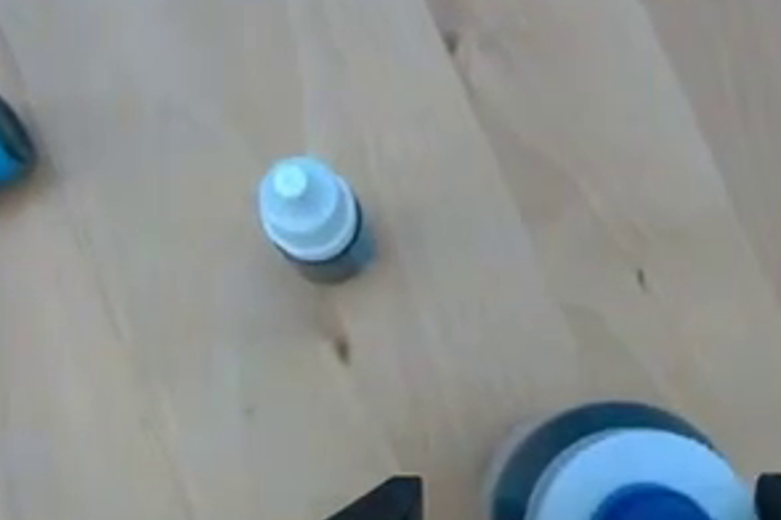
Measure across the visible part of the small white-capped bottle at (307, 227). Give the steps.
True span ≈ 1.9 cm
Opposite edges: (284, 251), (350, 185)
Span in the image = √((350 - 284)² + (251 - 185)²) = 93 px
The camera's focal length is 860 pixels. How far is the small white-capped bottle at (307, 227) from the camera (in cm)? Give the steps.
Depth = focal length × true span / span in the image = 860 × 1.9 / 93 = 17.6 cm
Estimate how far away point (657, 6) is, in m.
0.215
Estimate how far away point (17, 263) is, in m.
0.197
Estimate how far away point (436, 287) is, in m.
0.203
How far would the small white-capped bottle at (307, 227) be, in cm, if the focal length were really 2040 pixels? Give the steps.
Depth = focal length × true span / span in the image = 2040 × 1.9 / 93 = 41.7 cm
